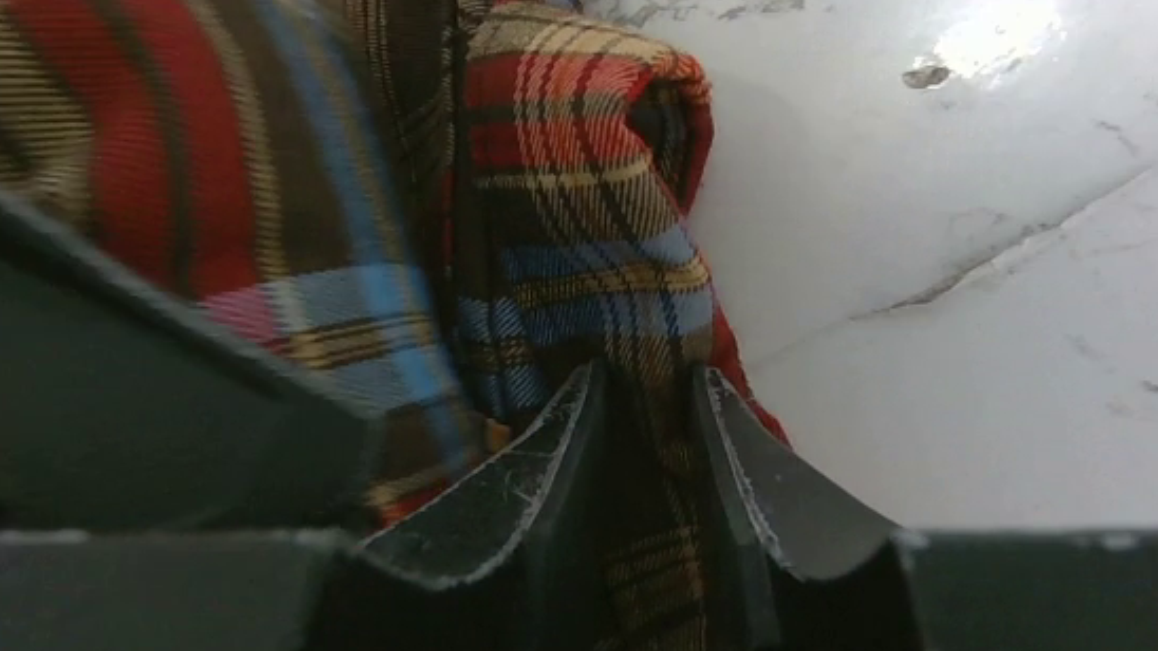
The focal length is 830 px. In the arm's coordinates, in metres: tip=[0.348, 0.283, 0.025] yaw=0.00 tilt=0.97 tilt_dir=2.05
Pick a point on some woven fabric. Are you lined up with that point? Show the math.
Woven fabric: pixel (550, 138)
Where the gripper would land if it went straight down: (646, 392)
Gap right in the picture ≈ -0.002 m
Gap up in the picture ≈ 0.043 m
Picture right, in the arm's axes = (cos(yaw), sin(yaw)) = (cos(0.00), sin(0.00)) = (1.000, 0.000)
Picture up, in the arm's axes = (-sin(yaw), cos(yaw)) = (0.000, 1.000)
Move = gap right × picture right + gap up × picture up = -0.002 × (1.000, 0.000) + 0.043 × (0.000, 1.000) = (-0.002, 0.043) m
New position = tip + move = (0.348, 0.283) + (-0.002, 0.043) = (0.346, 0.326) m
Distance to move = √((-0.002)² + 0.043²) = 0.043 m
Lined up (within 0.02 m)? 0.043 ≥ 0.02, so no
